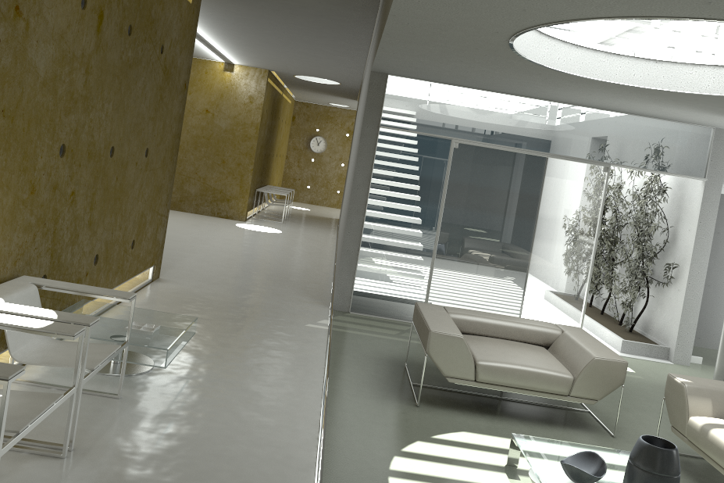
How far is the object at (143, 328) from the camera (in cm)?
480.8
